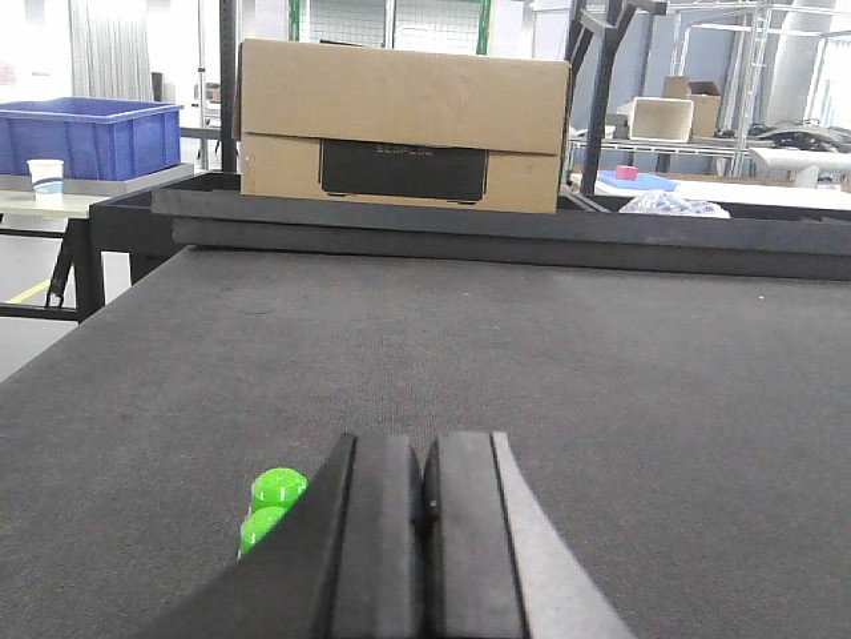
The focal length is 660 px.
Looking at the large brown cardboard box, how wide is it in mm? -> 209
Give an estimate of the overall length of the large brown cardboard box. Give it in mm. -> 452
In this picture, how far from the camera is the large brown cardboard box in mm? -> 912
